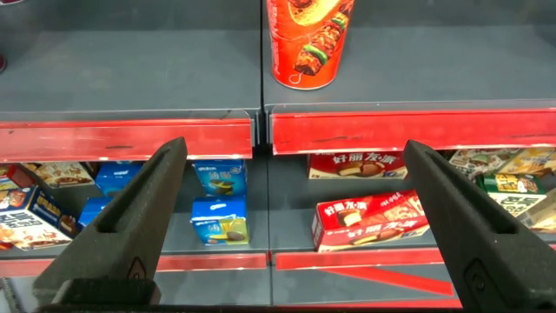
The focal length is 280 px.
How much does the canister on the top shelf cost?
The photo doesn't show a price for it, so I can't tell.
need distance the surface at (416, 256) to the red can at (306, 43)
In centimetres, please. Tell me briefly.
Looks like 54.9 centimetres.
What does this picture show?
It shows grey store-style shelves with red edges holding a canister and various packaged boxes, with two dark gripper fingers in the foreground.
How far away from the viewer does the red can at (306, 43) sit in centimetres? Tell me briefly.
24.9 centimetres from the camera.
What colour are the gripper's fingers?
The gripper's fingers are black.
